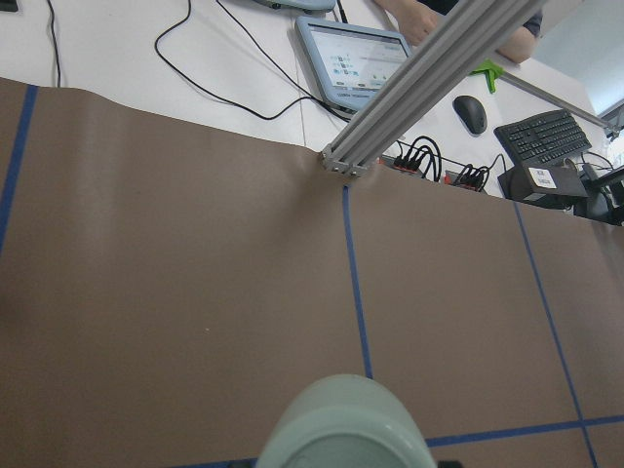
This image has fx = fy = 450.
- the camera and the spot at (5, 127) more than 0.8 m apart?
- No.
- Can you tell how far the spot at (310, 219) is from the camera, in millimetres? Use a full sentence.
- Looking through the camera, the spot at (310, 219) is about 604 mm away.
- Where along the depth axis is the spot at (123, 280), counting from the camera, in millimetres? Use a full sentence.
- The spot at (123, 280) has a depth from the camera of 456 mm.
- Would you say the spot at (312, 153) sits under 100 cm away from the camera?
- Yes.
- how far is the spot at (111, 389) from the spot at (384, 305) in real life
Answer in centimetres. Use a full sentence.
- Measured in 3D, the distance from the spot at (384, 305) to the spot at (111, 389) is 34.3 cm.
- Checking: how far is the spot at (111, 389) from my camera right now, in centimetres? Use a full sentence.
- Relative to the camera, the spot at (111, 389) sits at a depth of 41.0 cm.
